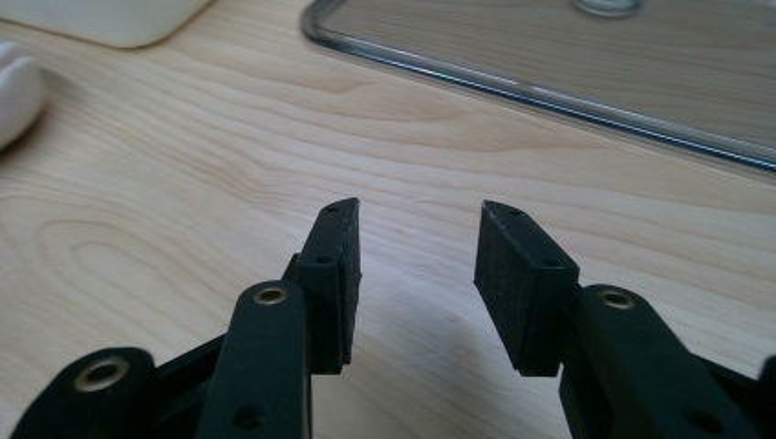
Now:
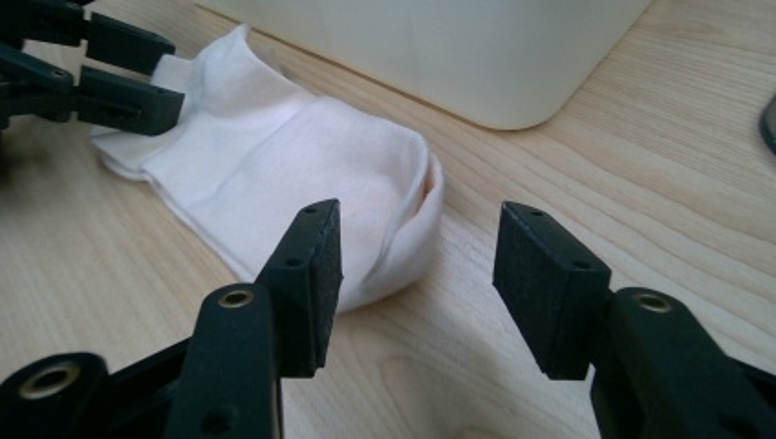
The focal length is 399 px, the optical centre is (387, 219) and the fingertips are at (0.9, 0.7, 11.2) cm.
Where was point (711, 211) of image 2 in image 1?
[259, 72]
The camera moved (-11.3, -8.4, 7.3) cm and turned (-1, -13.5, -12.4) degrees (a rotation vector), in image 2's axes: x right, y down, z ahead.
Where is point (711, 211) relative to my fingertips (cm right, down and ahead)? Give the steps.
In image 1: (259, 72)
Lens distortion: small
Without the rotation = (259, 72) rotated by (1, 13.5, 12.4) degrees = (390, 56)
Disparity in x = 390 - 711 = -321 px
Pixels from centre = 390 - 387 = 3 px
Depth = (focal length · move right - pixels from centre · move ahead) / disparity = (399 · (-11.3) - 3 · 7.3) / (-321) = (-4508.7 - 21.9) / (-321) = -4530.6 / (-321) = 14.1 cm
Right of the camera ≈ 11.6 cm
Down from the camera ≈ -0.3 cm
From the fingertips = (right, down, depth) - fingertips = (11.6, -0.3, 14.1) - (0.9, 0.7, 11.2) = (10.7, -1.0, 2.9) cm
Would closing now pinch that exact spot? no
